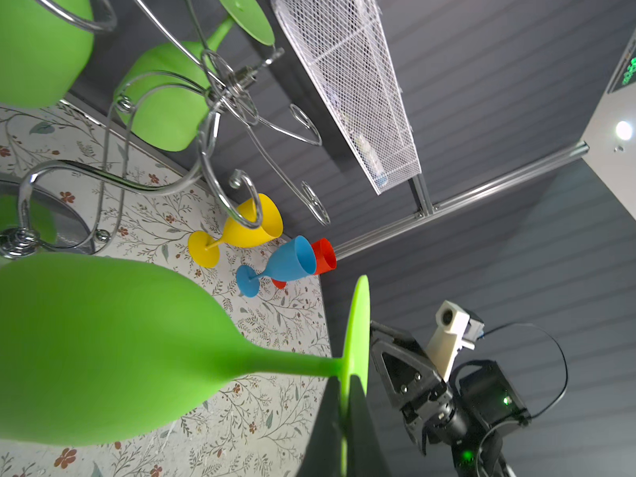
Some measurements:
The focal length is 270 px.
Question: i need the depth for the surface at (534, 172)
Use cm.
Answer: The surface at (534, 172) sits about 79.2 cm away.

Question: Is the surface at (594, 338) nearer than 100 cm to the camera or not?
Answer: Yes.

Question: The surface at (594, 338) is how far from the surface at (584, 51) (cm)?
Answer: Best guess: 62.2 cm.

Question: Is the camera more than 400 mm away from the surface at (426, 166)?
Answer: Yes.

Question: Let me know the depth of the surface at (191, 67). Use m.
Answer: It's 0.281 m away.

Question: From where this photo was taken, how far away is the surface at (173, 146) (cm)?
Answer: I'd say 33.1 cm.

